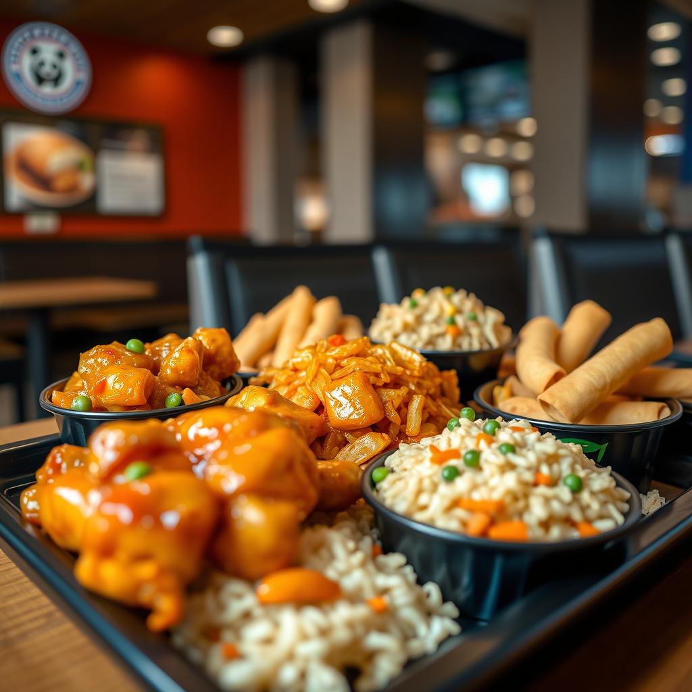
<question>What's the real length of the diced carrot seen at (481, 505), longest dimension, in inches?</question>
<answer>approximately 0.8 inches</answer>
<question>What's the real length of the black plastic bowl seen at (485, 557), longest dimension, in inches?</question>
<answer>approximately 4.1 inches</answer>
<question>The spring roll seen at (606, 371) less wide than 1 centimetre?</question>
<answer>no</answer>
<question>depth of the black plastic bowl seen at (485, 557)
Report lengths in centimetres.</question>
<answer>approximately 43.5 centimetres</answer>
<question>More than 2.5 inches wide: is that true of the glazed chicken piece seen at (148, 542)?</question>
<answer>no</answer>
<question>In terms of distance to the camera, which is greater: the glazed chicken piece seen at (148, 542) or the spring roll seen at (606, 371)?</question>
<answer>the spring roll</answer>
